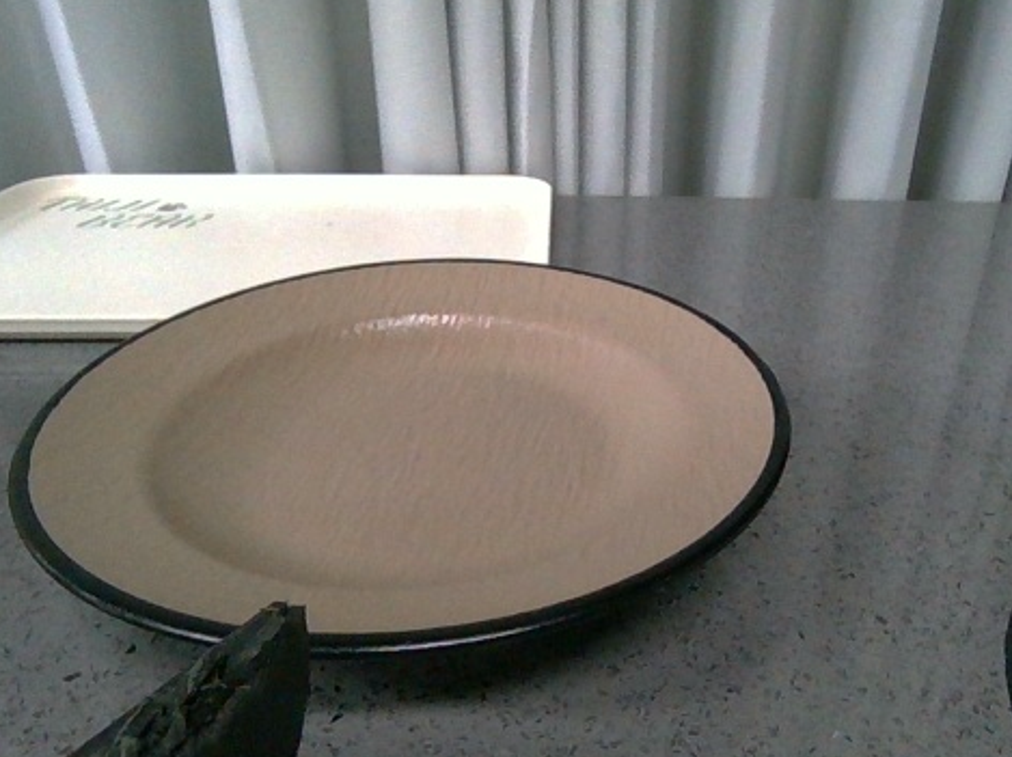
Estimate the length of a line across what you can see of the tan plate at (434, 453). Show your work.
True span ≈ 21.0 cm
Edges: (12, 487), (787, 427)
Apparent span = sqrt((787 - 12)^2 + (487 - 427)^2) = 777 px
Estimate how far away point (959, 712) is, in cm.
22.0
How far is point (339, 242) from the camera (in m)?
0.55
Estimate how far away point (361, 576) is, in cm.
24.3
